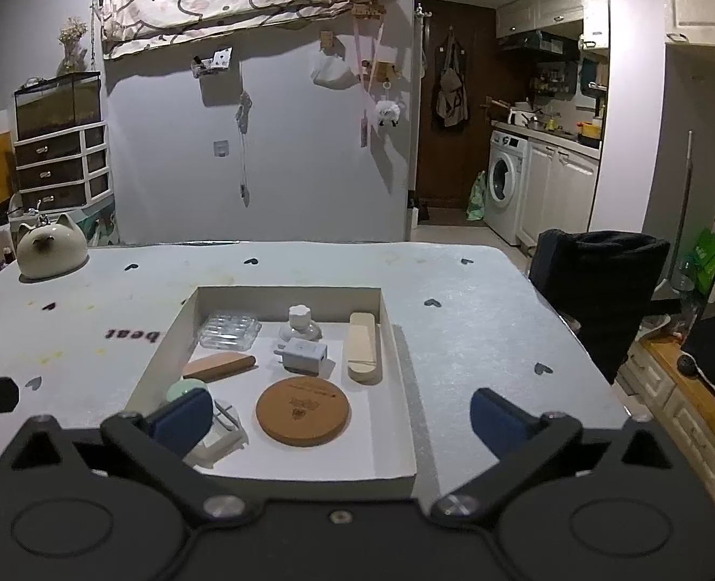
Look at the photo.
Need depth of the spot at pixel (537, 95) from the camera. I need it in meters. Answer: Around 3.001 m.
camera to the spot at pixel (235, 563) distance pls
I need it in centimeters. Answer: Around 4.2 cm.
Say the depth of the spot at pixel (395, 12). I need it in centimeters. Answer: Around 108.9 cm.
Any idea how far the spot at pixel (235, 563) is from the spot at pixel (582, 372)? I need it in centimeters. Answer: Around 53.9 cm.
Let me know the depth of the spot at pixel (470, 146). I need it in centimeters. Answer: Around 325.8 cm.
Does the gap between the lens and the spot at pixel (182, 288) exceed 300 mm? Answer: Yep.
